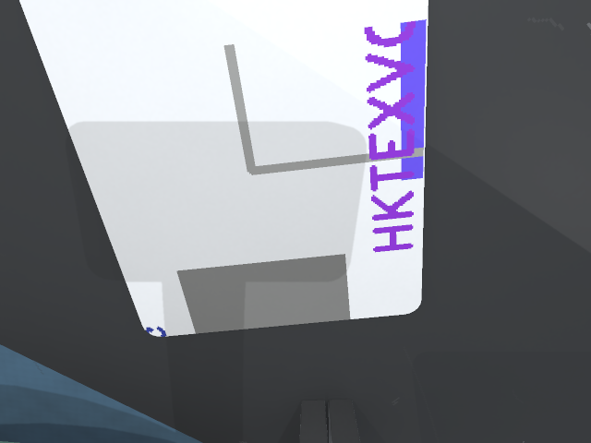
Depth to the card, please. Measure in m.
0.070 m

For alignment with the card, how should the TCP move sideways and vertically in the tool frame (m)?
left 0.014 m and up 0.067 m

